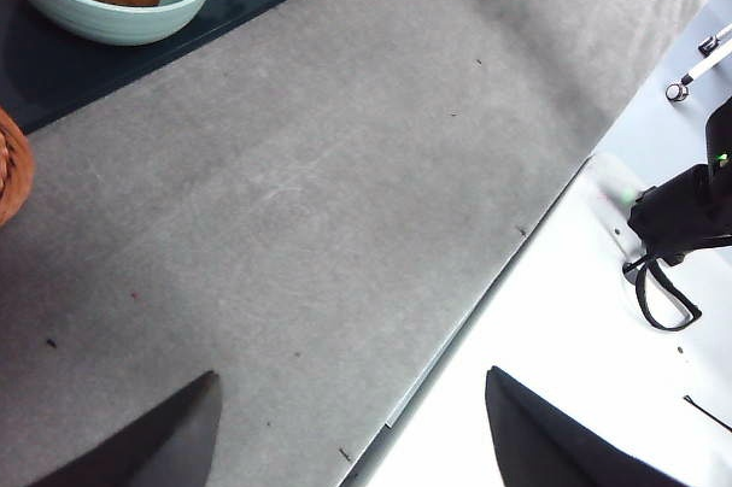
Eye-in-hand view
The bowl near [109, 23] within 400 millimetres of the fingers' ends? (yes/no)
yes
